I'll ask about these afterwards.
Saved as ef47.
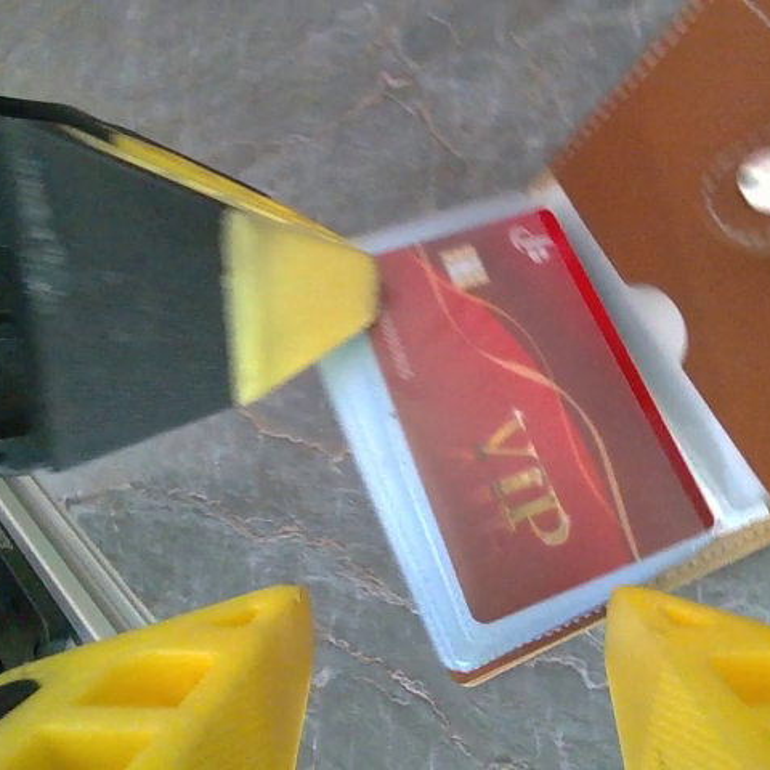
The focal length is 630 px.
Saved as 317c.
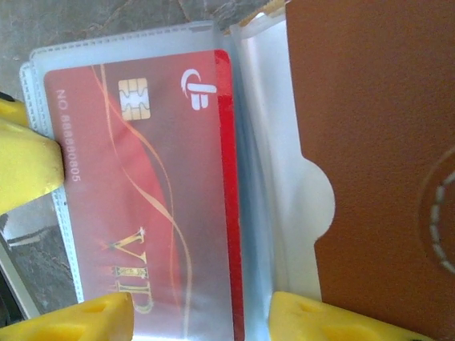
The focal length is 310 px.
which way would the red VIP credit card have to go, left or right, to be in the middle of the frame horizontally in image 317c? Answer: Right.
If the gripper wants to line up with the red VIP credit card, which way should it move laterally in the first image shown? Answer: Right.
